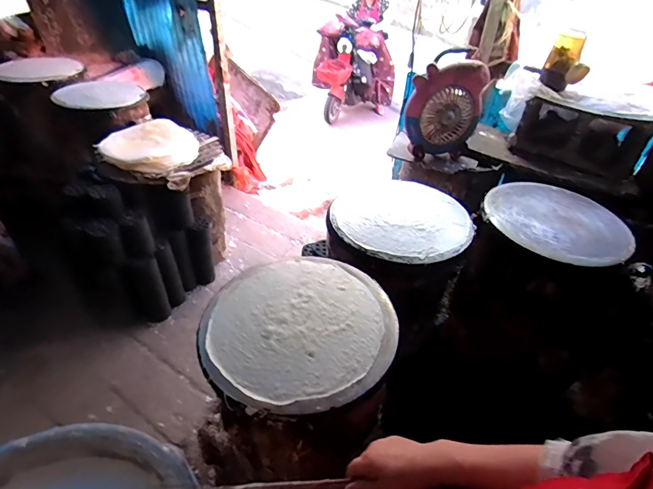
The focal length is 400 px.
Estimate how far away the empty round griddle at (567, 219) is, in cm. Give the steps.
Opposite edges: (483, 199), (634, 250)
True size ≈ 44.7 cm
Size in the image = sqrt((634 - 483)^2 + (250 - 199)^2) = 159 px
Distance from the camera = focal length * true size / size in the image = 400 * 44.7 / 159 = 112.5 cm
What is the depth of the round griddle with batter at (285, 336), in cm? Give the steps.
Opposite edges: (197, 336), (398, 336)
True size ≈ 38.9 cm
Size in the image = 398 - 197 = 201 px
Distance from the camera = focal length * true size / size in the image = 400 * 38.9 / 201 = 77.4 cm
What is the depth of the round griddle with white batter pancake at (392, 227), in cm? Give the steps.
Opposite edges: (329, 210), (474, 233)
True size ≈ 39.3 cm
Size in the image = sqrt((474 - 329)^2 + (233 - 210)^2) = 147 px
Distance from the camera = focal length * true size / size in the image = 400 * 39.3 / 147 = 106.9 cm
